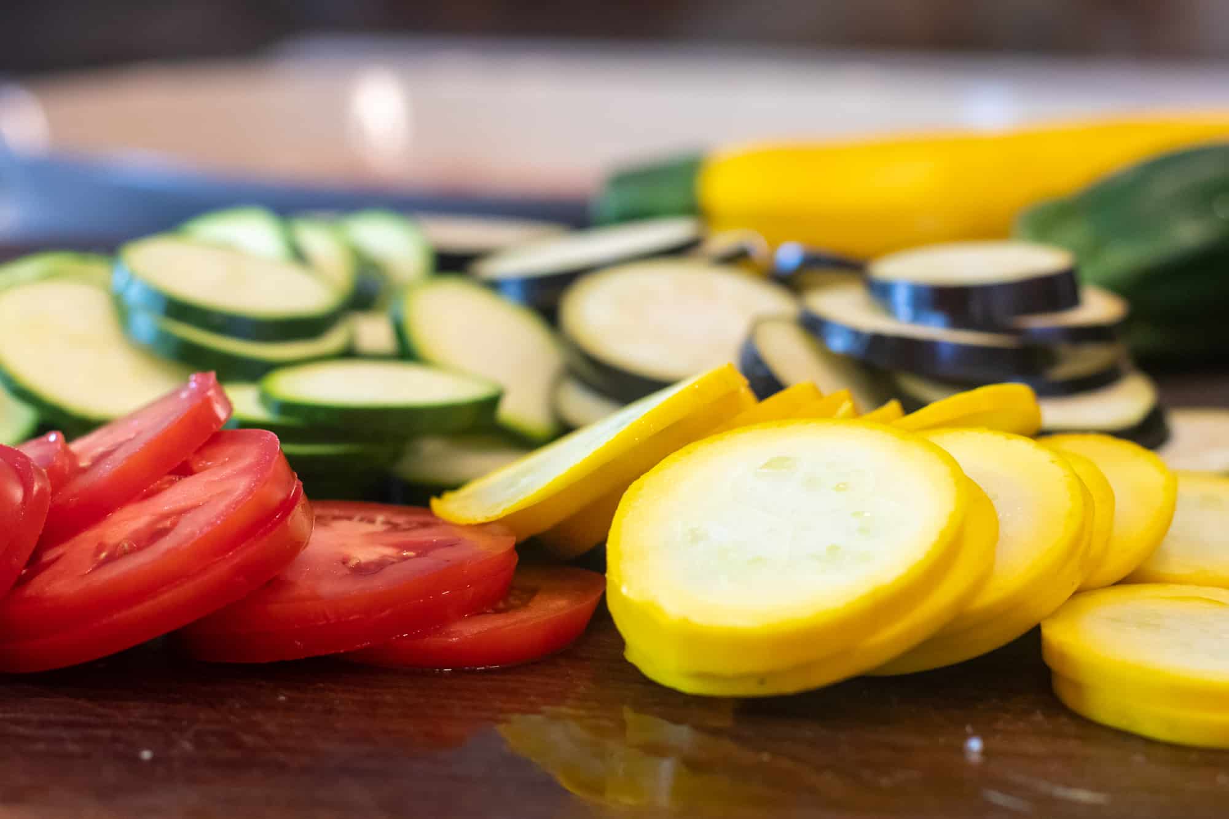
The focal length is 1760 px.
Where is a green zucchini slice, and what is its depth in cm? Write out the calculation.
Location: (381, 396)
Edges: (260, 389), (496, 403)
Size in pixels = sqrt((496 - 260)**2 + (403 - 389)**2) = 236 px
True size ~ 4.9 cm
Distance from the camera = focal length * true size / size in pixels = 1760 * 4.9 / 236 = 36.5 cm
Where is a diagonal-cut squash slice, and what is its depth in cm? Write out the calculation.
Location: (780, 548)
Edges: (611, 607), (965, 482)
Size in pixels = sqrt((965 - 611)**2 + (607 - 482)**2) = 375 px
True size ~ 6.0 cm
Distance from the camera = focal length * true size / size in pixels = 1760 * 6.0 / 375 = 28.2 cm
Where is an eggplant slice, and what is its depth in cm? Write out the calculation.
Location: (939, 344)
Edges: (804, 315), (1111, 367)
Size in pixels = sqrt((1111 - 804)**2 + (367 - 315)**2) = 311 px
True size ~ 6.9 cm
Distance from the camera = focal length * true size / size in pixels = 1760 * 6.9 / 311 = 39.0 cm
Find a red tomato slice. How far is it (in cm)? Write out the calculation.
Location: (361, 587)
Edges: (182, 643), (514, 540)
Size in pixels = sqrt((514 - 182)**2 + (643 - 540)**2) = 348 px
True size ~ 6.0 cm
Distance from the camera = focal length * true size / size in pixels = 1760 * 6.0 / 348 = 30.3 cm
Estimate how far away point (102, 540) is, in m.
0.296
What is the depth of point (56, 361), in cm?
37.9
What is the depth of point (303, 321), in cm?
40.2
